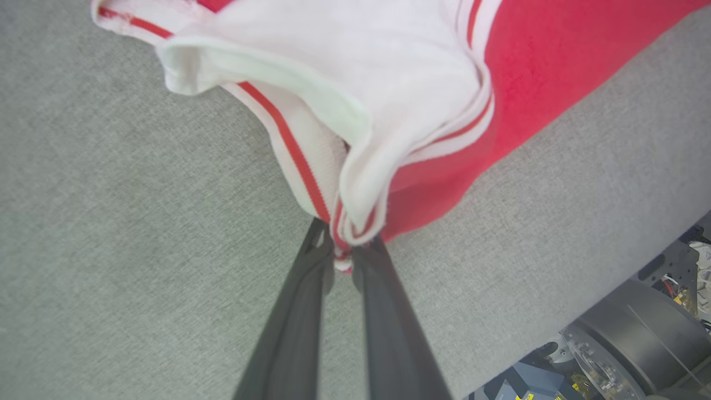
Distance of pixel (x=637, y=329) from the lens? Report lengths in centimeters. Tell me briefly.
I'd say 26.6 cm.
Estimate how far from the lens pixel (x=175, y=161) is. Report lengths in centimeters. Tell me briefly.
It's 12.2 cm away.
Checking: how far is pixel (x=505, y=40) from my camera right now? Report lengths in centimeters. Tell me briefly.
About 11.9 cm.
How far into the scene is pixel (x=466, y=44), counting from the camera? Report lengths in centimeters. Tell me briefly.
Looks like 11.6 cm.
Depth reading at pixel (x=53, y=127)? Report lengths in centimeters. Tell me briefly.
About 11.5 cm.
